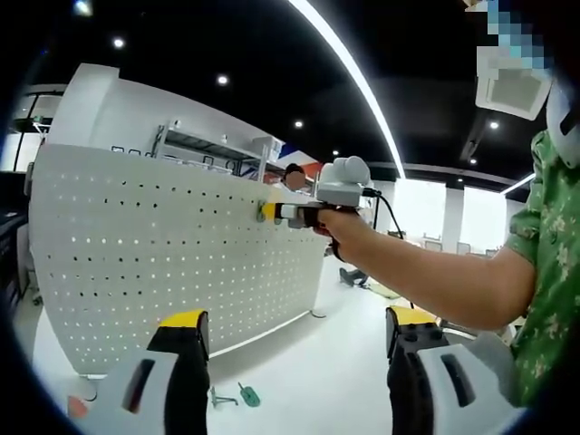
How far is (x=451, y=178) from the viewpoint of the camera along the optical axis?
4239mm

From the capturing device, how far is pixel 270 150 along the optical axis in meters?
2.912

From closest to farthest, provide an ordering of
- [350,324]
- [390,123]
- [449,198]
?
1. [350,324]
2. [390,123]
3. [449,198]

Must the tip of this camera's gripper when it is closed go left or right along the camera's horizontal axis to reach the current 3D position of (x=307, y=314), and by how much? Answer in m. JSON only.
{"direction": "right", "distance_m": 0.046}

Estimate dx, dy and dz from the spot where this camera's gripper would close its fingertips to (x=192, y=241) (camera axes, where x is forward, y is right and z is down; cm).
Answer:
(14.6, -15.7, -2.1)

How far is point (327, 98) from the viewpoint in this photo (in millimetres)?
2552

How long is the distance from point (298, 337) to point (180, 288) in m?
0.339

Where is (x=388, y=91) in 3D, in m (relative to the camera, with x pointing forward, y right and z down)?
(2.026, 1.335, -1.858)

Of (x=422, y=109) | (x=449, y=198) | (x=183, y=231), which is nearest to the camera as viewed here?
(x=183, y=231)

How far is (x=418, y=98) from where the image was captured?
6.246 feet

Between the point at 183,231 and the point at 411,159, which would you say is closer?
the point at 183,231

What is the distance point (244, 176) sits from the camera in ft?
10.325

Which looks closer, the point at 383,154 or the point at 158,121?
the point at 158,121

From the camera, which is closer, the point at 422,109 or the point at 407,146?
the point at 422,109

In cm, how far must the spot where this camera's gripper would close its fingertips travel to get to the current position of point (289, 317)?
45.8

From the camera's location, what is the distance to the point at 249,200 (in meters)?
0.350

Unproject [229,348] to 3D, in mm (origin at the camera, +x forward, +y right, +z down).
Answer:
(347, -146, 284)

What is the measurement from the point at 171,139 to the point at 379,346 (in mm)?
2622

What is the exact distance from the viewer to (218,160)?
2.758m

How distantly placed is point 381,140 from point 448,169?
2.094 m

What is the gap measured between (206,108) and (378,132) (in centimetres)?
322.7

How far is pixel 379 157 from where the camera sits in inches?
182.18

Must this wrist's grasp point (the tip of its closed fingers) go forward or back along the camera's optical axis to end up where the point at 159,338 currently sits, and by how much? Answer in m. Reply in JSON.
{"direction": "back", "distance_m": 0.058}

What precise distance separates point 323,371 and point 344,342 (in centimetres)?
14.0

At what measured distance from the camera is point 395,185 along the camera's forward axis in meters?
5.407

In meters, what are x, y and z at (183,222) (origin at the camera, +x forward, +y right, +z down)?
(0.254, -0.167, 0.000)

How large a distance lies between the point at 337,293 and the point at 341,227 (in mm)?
589
